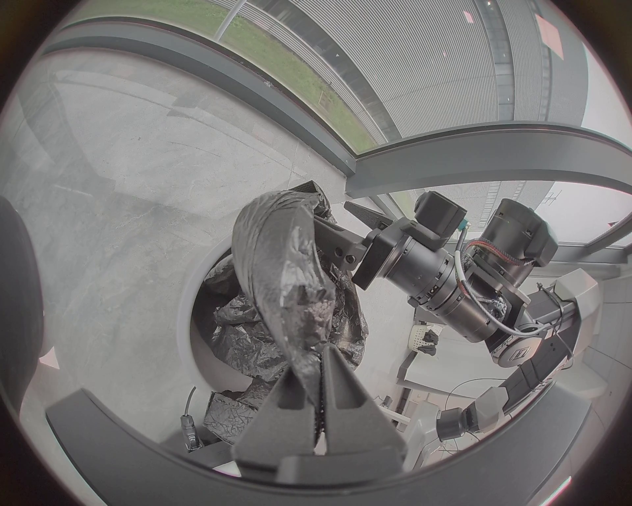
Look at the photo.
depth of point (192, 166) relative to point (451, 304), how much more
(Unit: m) 0.161 m
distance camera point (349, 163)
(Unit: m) 0.578 m
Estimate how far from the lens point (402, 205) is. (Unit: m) 0.961 m
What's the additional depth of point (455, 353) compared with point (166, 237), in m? 1.195 m
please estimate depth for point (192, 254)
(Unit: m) 0.291 m
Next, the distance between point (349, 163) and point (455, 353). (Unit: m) 2.279 m
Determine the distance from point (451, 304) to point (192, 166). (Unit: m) 0.450 m
